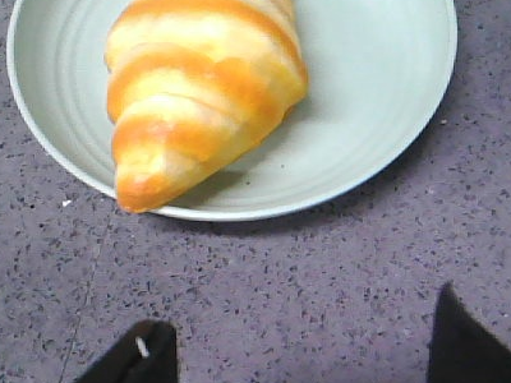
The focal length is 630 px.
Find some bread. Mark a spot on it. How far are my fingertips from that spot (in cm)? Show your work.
Where the fingertips would meet: at (303, 363), depth: about 11.7 cm
Bread: at (205, 58), depth: about 23.4 cm
Ahead = object depth - fingertip depth = 23.4 - 11.7 = 11.7 cm
Right of the fingertips: about -3.4 cm
Down from the fingertips: about -8.1 cm
Total distance = sqrt(ahead^2 + right^2 + down^2) = sqrt(11.7^2 + (-3.4)^2 + (-8.1)^2) = 14.6 cm
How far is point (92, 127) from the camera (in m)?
0.282
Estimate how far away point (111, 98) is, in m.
0.243
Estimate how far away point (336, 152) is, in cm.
27.6
